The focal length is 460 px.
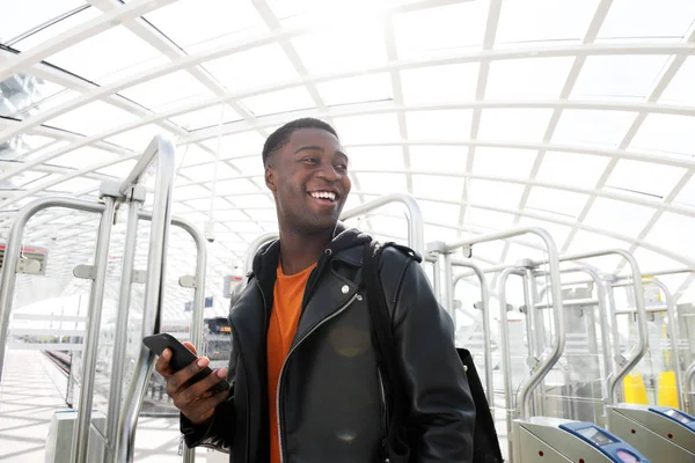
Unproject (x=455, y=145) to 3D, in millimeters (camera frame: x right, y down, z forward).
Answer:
(3219, -2565, 13570)

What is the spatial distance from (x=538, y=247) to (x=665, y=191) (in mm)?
4685

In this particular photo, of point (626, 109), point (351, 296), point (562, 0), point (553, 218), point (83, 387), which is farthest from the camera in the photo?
point (553, 218)

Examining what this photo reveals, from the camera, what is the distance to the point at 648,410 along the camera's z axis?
458 cm

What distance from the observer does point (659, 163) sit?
12672 millimetres

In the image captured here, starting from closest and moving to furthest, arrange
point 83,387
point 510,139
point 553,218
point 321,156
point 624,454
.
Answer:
point 321,156 → point 83,387 → point 624,454 → point 510,139 → point 553,218

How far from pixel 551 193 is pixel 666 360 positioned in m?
9.72

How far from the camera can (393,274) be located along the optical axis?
113 centimetres

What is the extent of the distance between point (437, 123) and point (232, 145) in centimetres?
632

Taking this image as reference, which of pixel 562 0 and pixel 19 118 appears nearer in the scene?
pixel 562 0

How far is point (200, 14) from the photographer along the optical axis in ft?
29.8

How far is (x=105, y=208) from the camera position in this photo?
2309 millimetres

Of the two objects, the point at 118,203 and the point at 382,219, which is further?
the point at 382,219

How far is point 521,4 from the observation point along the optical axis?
360 inches

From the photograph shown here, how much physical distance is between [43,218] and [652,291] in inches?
635

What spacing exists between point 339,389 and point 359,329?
150 millimetres

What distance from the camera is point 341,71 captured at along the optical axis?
34.3 ft

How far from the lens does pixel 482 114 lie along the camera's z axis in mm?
12328

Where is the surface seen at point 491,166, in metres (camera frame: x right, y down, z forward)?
(4.76, -2.16, 15.07)

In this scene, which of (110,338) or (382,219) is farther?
(382,219)

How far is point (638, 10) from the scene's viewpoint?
8.96 m

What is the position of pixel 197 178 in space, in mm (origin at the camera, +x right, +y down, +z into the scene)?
(-5365, -1885, 16328)

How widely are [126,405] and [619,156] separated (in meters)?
14.3
